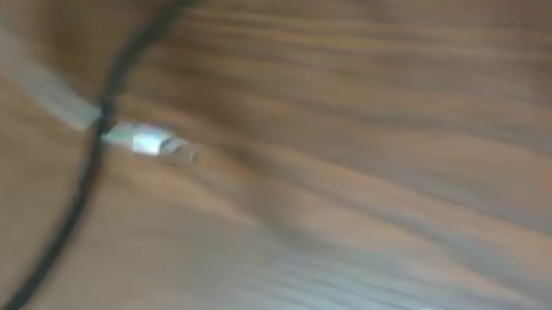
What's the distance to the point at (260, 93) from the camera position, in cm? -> 25.5cm
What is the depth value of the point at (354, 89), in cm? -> 23.6cm
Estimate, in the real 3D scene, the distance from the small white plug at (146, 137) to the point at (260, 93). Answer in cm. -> 6.5cm
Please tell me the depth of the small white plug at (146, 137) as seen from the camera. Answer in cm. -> 28.1cm
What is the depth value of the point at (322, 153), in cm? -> 23.9cm
